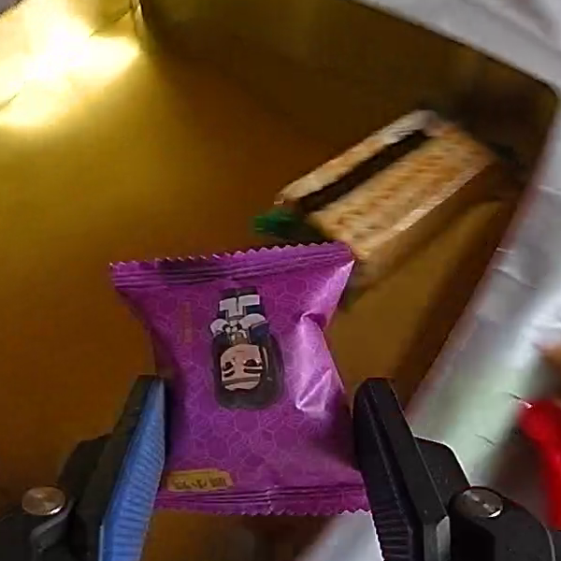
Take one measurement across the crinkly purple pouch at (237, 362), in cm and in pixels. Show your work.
Actual span ≈ 5.8 cm
Edges: (231, 253), (246, 513)
Apparent span = √((246 − 231)² + (513 − 253)²) = 260 px
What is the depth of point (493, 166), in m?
0.23
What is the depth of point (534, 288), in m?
0.22
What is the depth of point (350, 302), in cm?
22.4
